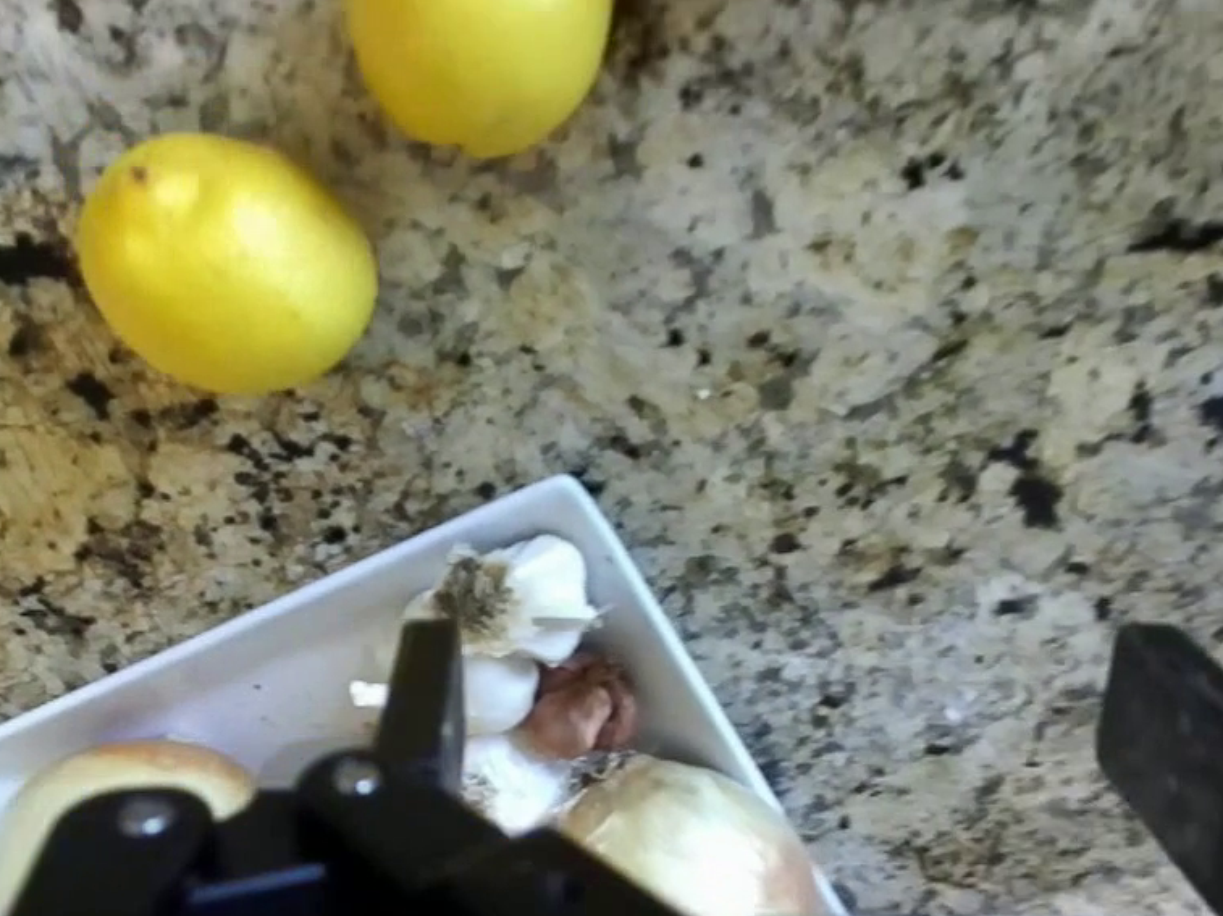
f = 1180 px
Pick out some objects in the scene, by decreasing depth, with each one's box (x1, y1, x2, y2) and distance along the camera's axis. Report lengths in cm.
- white garlic bulb: [406, 535, 598, 666], 32.8 cm
- yellow lemon: [76, 134, 376, 394], 26.6 cm

